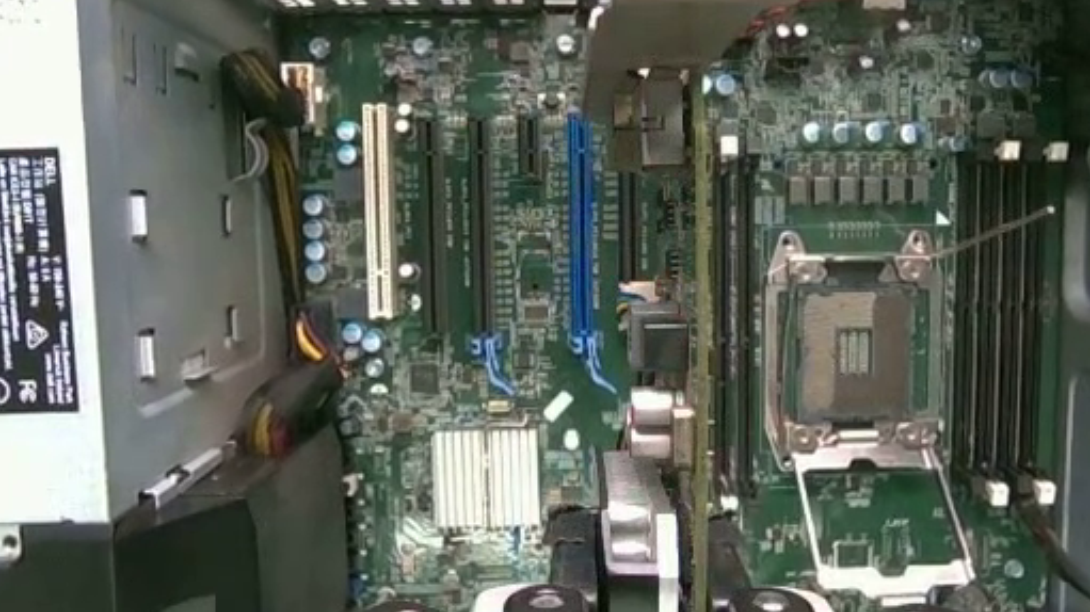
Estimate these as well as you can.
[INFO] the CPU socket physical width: 2.9 in
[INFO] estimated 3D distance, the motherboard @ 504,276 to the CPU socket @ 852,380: 6.1 in
